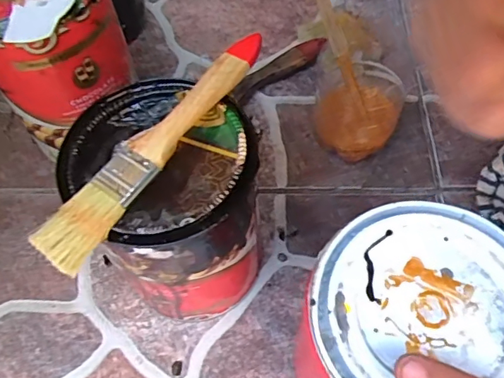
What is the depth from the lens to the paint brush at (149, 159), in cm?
24.0
